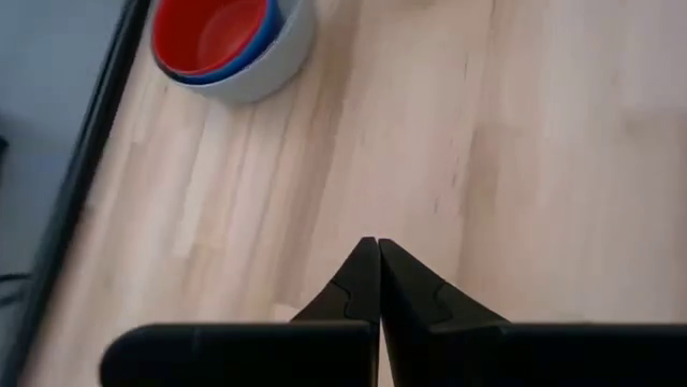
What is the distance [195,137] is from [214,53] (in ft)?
0.27

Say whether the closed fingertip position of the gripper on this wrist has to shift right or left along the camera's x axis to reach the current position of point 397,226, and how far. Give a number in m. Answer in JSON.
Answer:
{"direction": "right", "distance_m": 0.030}

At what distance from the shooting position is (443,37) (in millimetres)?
294

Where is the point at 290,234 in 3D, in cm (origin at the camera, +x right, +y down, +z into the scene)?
(-4.7, 3.2, 29.4)

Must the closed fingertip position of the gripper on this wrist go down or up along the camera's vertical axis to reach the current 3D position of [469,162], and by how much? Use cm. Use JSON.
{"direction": "up", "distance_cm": 4.5}

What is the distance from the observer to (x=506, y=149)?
25.9 centimetres

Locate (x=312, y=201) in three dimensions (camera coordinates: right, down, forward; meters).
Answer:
(-0.028, 0.004, 0.295)

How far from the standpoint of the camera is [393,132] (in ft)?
0.94

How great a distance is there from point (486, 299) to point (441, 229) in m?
0.06

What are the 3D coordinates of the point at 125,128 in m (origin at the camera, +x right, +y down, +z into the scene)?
(-0.244, -0.076, 0.381)

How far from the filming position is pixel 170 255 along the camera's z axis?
32.5 centimetres

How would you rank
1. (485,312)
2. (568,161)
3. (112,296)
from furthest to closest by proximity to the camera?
(112,296) → (568,161) → (485,312)

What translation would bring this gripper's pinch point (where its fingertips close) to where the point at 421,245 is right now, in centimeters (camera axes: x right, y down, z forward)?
(4.6, 1.7, 15.2)

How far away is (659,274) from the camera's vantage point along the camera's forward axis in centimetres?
21.6

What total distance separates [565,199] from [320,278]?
0.19m

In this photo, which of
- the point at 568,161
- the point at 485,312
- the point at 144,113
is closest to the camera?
the point at 485,312

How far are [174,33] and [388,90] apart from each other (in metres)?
0.21

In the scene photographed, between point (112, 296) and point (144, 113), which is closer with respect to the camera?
point (112, 296)

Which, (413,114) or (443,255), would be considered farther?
(413,114)

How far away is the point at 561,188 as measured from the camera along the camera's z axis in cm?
24.2

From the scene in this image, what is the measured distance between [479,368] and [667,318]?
0.828 ft

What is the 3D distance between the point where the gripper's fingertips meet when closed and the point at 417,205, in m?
0.17

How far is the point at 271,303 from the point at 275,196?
91 mm

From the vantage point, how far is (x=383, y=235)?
271 millimetres

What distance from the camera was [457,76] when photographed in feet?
0.93

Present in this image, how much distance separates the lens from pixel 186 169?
0.34 m

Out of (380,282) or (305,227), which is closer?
(380,282)
